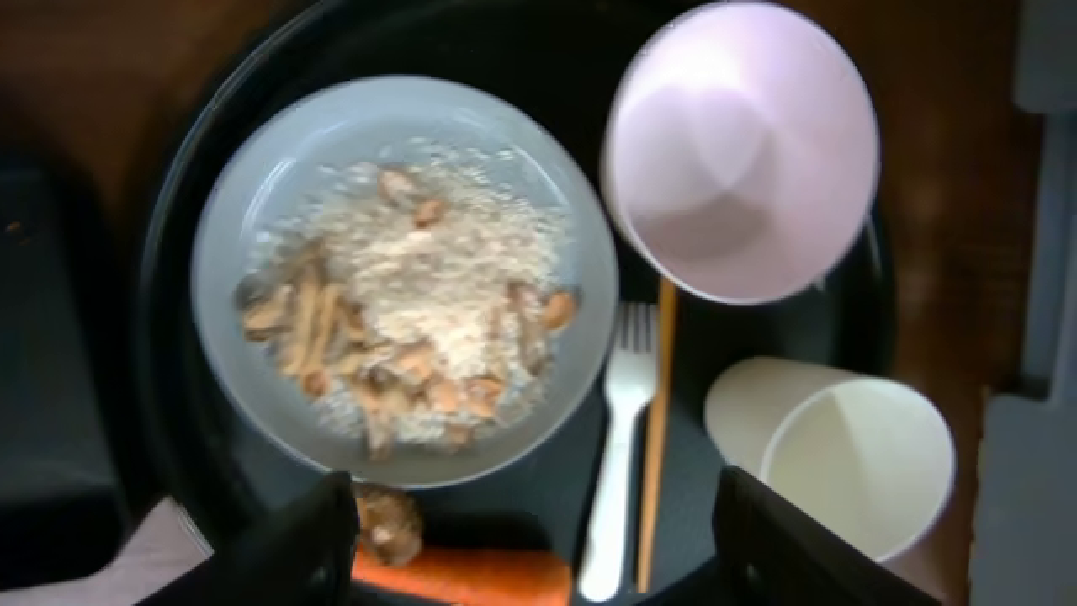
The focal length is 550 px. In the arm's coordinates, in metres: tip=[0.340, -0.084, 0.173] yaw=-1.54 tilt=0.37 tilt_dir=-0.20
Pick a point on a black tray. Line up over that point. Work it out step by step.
Black tray: at (544, 51)
Going straight down, the gripper lands at: (507, 339)
Gap right in the picture ≈ 0.017 m
Gap up in the picture ≈ 0.138 m
Picture right, in the arm's axes = (cos(yaw), sin(yaw)) = (cos(-1.54), sin(-1.54)) = (0.031, -1.000)
Picture up, in the arm's axes = (-sin(yaw), cos(yaw)) = (1.000, 0.031)
Move = gap right * picture right + gap up * picture up = 0.017 * (0.031, -1.000) + 0.138 * (1.000, 0.031) = (0.139, -0.013) m
Goal = tip + move = (0.340, -0.084) + (0.139, -0.013) = (0.479, -0.097) m
Distance to move = sqrt(0.139^2 + (-0.013)^2) = 0.140 m
Lined up before moving (within 0.02 m)? 0.140 >= 0.02, so no
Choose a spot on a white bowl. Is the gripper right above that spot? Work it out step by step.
White bowl: at (742, 150)
Going straight down, the gripper lands at: (507, 339)
Gap right in the picture ≈ 0.116 m
Gap up in the picture ≈ 0.092 m
Picture right, in the arm's axes = (cos(yaw), sin(yaw)) = (cos(-1.54), sin(-1.54)) = (0.031, -1.000)
Picture up, in the arm's axes = (-sin(yaw), cos(yaw)) = (1.000, 0.031)
Move = gap right * picture right + gap up * picture up = 0.116 * (0.031, -1.000) + 0.092 * (1.000, 0.031) = (0.096, -0.113) m
Goal = tip + move = (0.340, -0.084) + (0.096, -0.113) = (0.436, -0.197) m
Distance to move = sqrt(0.096^2 + (-0.113)^2) = 0.148 m
Lined up (within 0.02 m)? 0.148 >= 0.02, so no
